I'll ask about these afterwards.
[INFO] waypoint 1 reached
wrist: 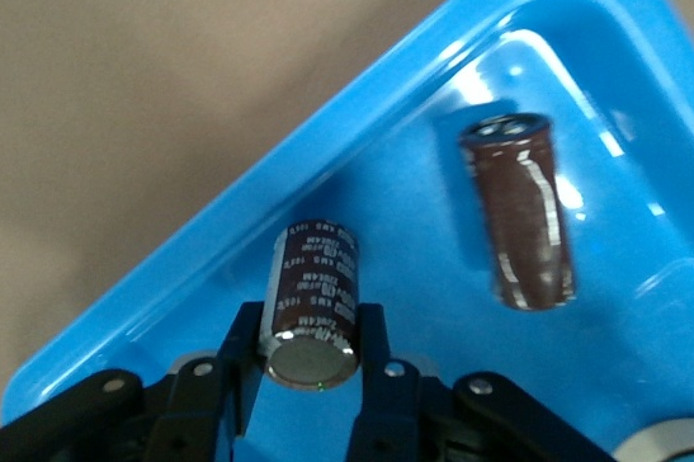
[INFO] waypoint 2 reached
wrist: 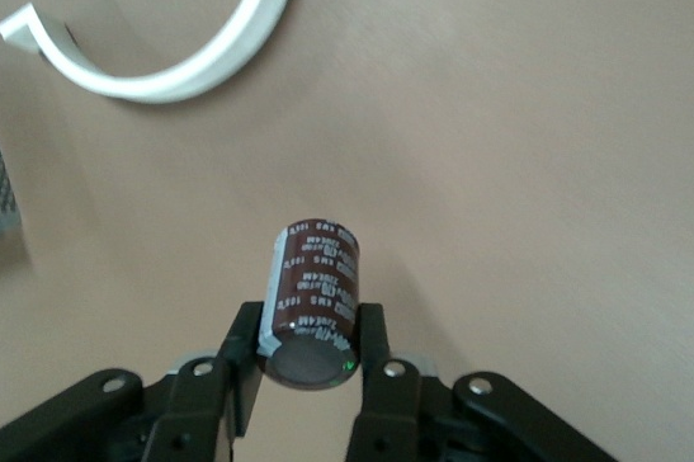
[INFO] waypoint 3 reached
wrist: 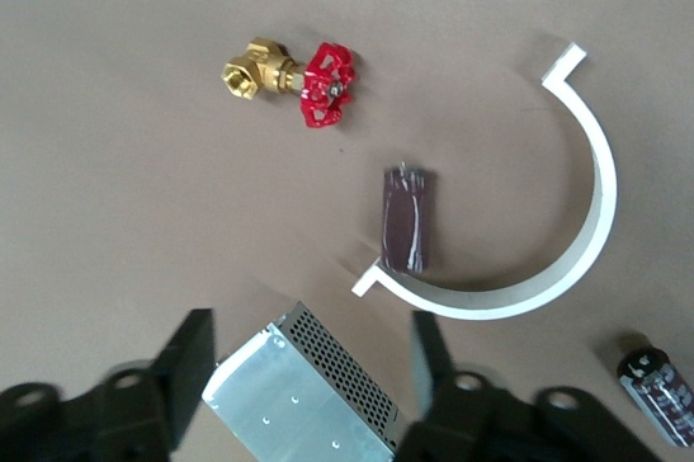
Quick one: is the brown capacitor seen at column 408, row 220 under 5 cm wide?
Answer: Yep
